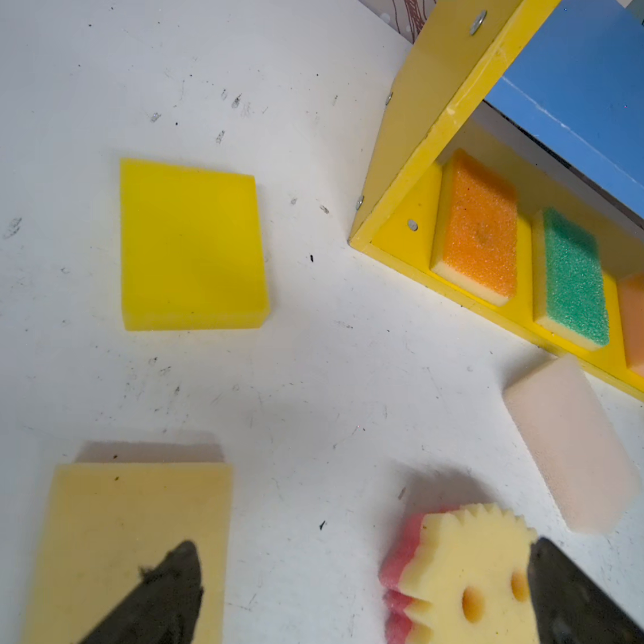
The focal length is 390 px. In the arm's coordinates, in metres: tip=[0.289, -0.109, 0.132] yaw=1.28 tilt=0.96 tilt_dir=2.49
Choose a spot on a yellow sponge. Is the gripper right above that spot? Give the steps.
Yellow sponge: at (191, 232)
Where the gripper would land: (248, 537)
Gap right in the image ≈ -0.050 m
Gap up in the image ≈ 0.140 m
Image right, in the arm's axes = (cos(yaw), sin(yaw)) = (cos(1.28), sin(1.28)) = (0.287, 0.958)
Image up, in the arm's axes = (-sin(yaw), cos(yaw)) = (-0.958, 0.287)
Move = gap right × image right + gap up × image up = -0.050 × (0.287, 0.958) + 0.140 × (-0.958, 0.287) = (-0.148, -0.008) m
Target = tip + move = (0.289, -0.109) + (-0.148, -0.008) = (0.141, -0.117) m
Distance to move = √((-0.148)² + (-0.008)²) = 0.148 m
Lined up (within 0.02 m)? 0.148 ≥ 0.02, so no
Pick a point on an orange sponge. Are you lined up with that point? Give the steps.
Orange sponge: at (474, 259)
Where the gripper would land: (248, 537)
Gap right in the image ≈ 0.143 m
Gap up in the image ≈ 0.175 m
Image right, in the arm's axes = (cos(yaw), sin(yaw)) = (cos(1.28), sin(1.28)) = (0.287, 0.958)
Image up, in the arm's axes = (-sin(yaw), cos(yaw)) = (-0.958, 0.287)
Move = gap right × image right + gap up × image up = 0.143 × (0.287, 0.958) + 0.175 × (-0.958, 0.287) = (-0.127, 0.187) m
Target = tip + move = (0.289, -0.109) + (-0.127, 0.187) = (0.162, 0.078) m
Distance to move = √((-0.127)² + 0.187²) = 0.226 m
Lined up (within 0.02 m)? 0.226 ≥ 0.02, so no
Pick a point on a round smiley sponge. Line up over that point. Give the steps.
Round smiley sponge: at (462, 624)
Where the gripper would land: (248, 537)
Gap right in the image ≈ 0.100 m
Gap up in the image ≈ -0.038 m
Image right, in the arm's axes = (cos(yaw), sin(yaw)) = (cos(1.28), sin(1.28)) = (0.287, 0.958)
Image up, in the arm's axes = (-sin(yaw), cos(yaw)) = (-0.958, 0.287)
Move = gap right × image right + gap up × image up = 0.100 × (0.287, 0.958) + (-0.038) × (-0.958, 0.287) = (0.065, 0.085) m
Target = tip + move = (0.289, -0.109) + (0.065, 0.085) = (0.354, -0.024) m
Distance to move = √(0.065² + 0.085²) = 0.107 m
Lined up before the move (within 0.02 m)? 0.107 ≥ 0.02, so no
